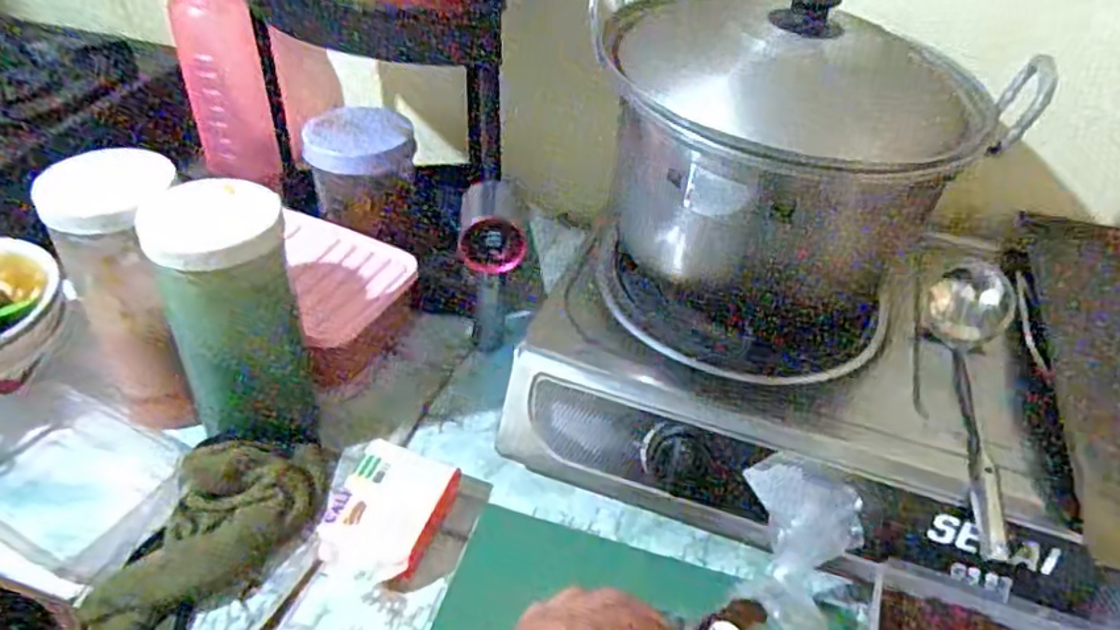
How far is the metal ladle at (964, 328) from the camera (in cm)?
55.1
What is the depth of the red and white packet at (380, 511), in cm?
56.1
